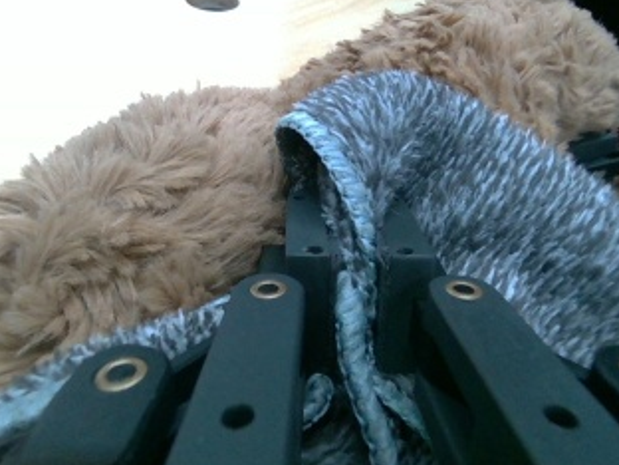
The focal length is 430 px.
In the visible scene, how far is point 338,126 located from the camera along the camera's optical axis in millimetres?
102

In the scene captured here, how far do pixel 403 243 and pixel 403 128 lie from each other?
39mm

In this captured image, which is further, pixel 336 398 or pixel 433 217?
pixel 433 217

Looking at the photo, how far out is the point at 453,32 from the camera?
0.548 ft

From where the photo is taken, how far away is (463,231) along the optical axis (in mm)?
127

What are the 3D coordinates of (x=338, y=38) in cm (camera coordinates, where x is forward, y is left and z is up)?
(37.5, -2.5, 16.9)

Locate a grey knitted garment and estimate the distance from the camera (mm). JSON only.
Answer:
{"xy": [487, 203], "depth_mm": 125}

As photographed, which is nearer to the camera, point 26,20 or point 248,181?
point 248,181

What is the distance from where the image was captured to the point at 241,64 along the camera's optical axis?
1.072 feet

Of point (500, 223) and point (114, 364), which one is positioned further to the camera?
point (500, 223)

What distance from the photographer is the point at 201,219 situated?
0.106 meters

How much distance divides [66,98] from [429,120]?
0.247 m

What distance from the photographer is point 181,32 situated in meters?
0.347

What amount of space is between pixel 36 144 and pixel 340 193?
0.730ft

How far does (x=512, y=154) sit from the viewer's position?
128mm

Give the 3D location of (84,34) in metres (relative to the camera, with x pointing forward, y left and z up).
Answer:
(0.324, 0.170, 0.149)

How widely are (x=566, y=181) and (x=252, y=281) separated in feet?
0.325

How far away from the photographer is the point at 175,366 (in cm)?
7.0
